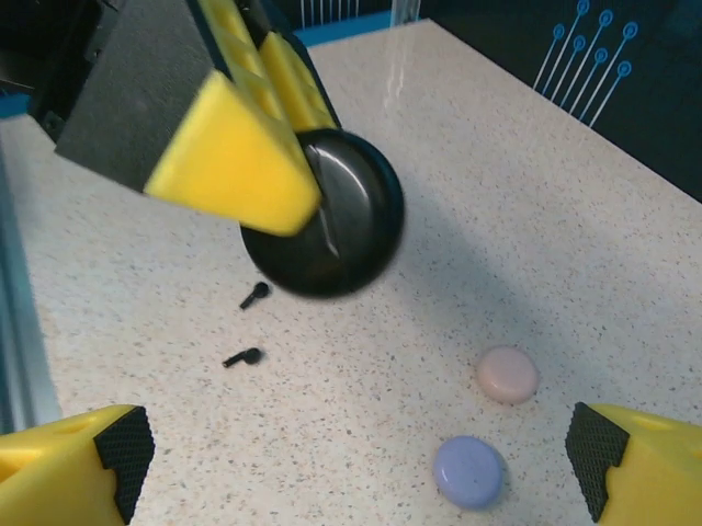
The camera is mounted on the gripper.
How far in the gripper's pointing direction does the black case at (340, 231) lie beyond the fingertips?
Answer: Looks like 1.5 in.
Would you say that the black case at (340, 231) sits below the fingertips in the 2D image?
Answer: No.
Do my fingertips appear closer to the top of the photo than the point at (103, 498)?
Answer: Yes.
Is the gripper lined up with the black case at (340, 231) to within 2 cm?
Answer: No.
